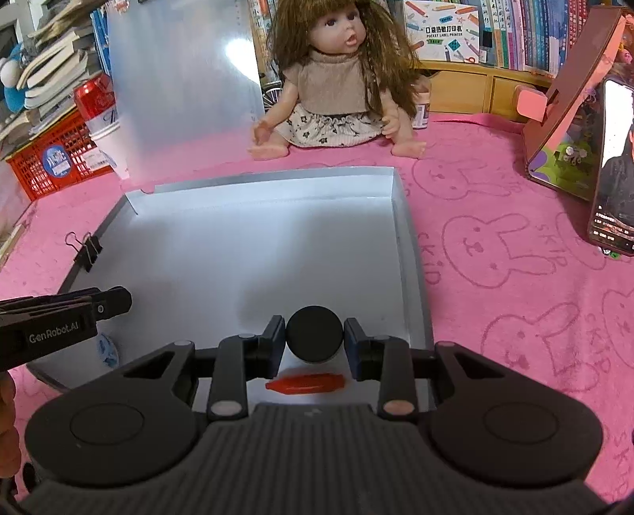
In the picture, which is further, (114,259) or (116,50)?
(116,50)

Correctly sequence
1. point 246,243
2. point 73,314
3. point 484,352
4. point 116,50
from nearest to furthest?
point 73,314 < point 484,352 < point 246,243 < point 116,50

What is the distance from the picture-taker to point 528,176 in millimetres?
279

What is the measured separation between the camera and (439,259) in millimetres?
221

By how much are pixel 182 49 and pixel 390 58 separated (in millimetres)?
286

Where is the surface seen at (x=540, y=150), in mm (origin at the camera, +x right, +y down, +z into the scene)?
(253, -113, 243)

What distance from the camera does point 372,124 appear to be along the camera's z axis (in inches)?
13.53

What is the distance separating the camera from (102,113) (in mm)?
319

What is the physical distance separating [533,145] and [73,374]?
1.724 feet

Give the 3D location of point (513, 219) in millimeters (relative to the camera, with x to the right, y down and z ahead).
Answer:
(194, -31, 239)

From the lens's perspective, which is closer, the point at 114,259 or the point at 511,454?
the point at 511,454

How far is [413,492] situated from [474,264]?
0.706ft

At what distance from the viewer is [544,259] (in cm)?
20.3

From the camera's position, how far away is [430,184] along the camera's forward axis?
287mm

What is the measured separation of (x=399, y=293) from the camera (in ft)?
0.659

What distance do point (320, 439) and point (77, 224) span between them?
473mm

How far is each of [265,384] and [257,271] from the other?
0.305 feet

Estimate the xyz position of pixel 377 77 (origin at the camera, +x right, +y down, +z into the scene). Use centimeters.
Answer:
(7.6, -20.8, 30.3)

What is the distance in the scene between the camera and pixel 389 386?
0.065 m

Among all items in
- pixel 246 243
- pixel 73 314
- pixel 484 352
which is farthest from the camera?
pixel 246 243

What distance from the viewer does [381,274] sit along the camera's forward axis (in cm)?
21.4

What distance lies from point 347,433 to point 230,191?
26.8 cm

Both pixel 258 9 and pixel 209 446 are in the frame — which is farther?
pixel 258 9
